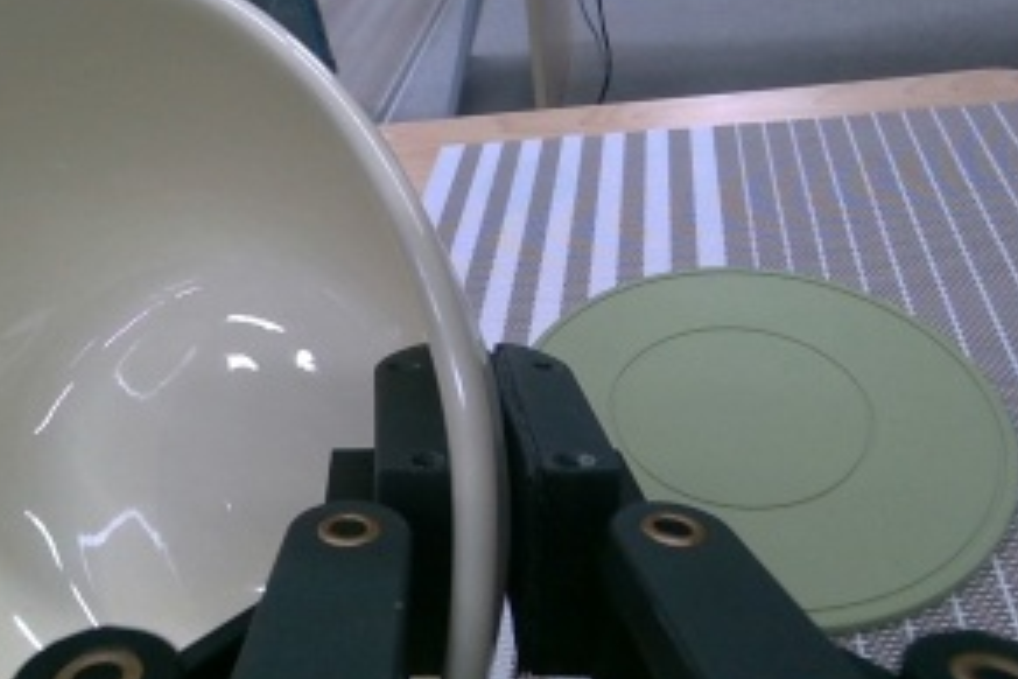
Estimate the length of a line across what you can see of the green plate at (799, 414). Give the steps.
True size: about 15.6 cm
Edge pixels: (619, 287), (985, 557)
Size in pixels = sqrt((985 - 619)^2 + (557 - 287)^2) = 455 px
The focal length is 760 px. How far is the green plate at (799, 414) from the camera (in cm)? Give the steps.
Distance from the camera = focal length * true size / size in pixels = 760 * 15.6 / 455 = 26.1 cm
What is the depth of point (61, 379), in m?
0.17
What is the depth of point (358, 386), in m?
0.15
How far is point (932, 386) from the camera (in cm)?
25.4
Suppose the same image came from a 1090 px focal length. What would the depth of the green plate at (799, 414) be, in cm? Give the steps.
Distance from the camera = focal length * true size / size in pixels = 1090 * 15.6 / 455 = 37.4 cm
